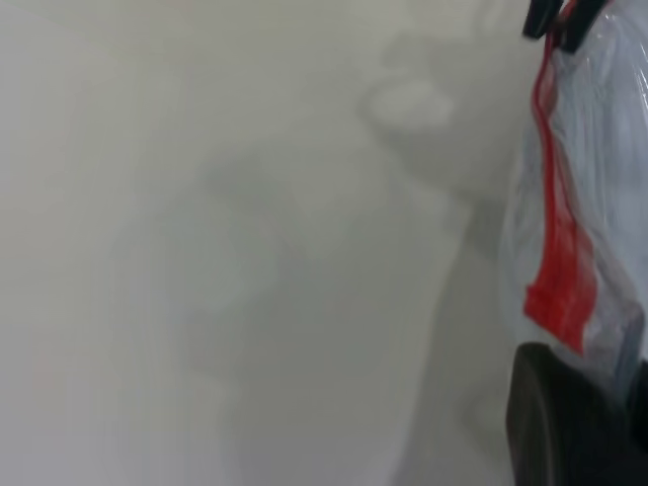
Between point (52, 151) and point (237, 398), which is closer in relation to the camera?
point (237, 398)

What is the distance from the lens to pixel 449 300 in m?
0.276

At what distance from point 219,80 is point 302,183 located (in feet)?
0.278

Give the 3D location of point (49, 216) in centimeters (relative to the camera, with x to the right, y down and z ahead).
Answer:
(-14.2, -1.7, 31.5)

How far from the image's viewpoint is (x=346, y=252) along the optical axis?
29.0 cm

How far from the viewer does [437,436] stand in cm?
24.9

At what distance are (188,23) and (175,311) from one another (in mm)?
181

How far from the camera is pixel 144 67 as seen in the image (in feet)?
1.160

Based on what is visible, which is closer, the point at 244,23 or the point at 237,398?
the point at 237,398

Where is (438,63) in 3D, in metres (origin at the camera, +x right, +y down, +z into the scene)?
(0.058, -0.101, 0.337)

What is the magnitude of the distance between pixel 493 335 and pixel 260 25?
8.67 inches

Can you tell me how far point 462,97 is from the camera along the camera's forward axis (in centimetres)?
32.5

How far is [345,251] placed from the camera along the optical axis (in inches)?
11.43

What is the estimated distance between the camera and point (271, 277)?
0.287 metres

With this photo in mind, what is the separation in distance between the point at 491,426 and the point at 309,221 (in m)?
0.123

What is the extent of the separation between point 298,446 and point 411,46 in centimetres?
22.1

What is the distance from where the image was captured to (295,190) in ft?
1.010

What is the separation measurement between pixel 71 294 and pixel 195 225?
0.065 m

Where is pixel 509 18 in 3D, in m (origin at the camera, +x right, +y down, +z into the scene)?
(0.099, -0.129, 0.348)

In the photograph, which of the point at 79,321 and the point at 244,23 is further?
the point at 244,23

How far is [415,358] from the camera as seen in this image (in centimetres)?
26.5
